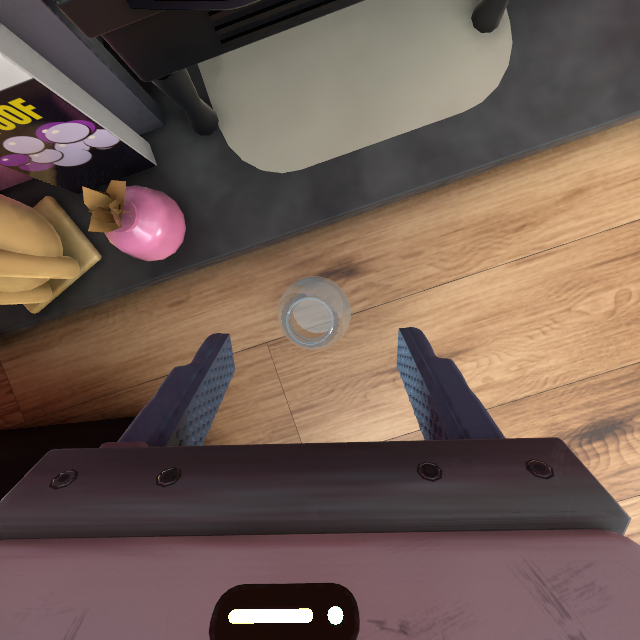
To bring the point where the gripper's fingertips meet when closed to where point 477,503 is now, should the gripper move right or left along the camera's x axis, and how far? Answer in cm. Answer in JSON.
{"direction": "right", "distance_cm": 3.0}

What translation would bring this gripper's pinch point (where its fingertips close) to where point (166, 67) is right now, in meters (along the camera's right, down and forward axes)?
(-0.131, -0.232, 0.139)

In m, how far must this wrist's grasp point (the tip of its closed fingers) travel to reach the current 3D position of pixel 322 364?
0.34

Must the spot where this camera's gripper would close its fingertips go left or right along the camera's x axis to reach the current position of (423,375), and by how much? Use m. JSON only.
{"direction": "right", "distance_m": 0.038}

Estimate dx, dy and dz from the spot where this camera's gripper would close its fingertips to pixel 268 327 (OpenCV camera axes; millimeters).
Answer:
(-71, -3, 332)

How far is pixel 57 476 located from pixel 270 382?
17.26 inches

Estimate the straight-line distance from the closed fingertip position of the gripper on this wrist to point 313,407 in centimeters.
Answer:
35.9

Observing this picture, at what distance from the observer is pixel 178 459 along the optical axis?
7.2 cm

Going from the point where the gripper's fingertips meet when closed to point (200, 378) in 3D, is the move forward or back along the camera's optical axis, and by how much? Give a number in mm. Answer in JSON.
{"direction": "back", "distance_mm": 38}

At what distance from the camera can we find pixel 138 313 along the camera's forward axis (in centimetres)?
49.8

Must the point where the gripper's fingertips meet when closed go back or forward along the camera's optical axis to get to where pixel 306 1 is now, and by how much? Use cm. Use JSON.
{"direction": "forward", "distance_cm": 11.6}

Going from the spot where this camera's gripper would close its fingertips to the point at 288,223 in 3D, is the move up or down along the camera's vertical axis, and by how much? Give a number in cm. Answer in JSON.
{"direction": "up", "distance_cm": 13.6}

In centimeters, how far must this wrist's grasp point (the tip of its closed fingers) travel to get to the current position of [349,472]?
9.8

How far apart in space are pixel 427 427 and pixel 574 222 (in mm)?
501

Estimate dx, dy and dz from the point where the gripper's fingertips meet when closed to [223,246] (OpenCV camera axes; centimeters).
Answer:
(-12.1, -10.8, 28.5)

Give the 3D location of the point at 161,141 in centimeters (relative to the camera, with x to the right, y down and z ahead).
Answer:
(-19.9, -22.4, 43.8)

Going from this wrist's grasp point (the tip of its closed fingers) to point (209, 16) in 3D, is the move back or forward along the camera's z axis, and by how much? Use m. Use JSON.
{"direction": "forward", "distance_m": 0.100}

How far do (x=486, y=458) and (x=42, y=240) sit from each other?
1.560ft

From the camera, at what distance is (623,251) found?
0.47 meters

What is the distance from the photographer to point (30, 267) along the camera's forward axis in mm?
365
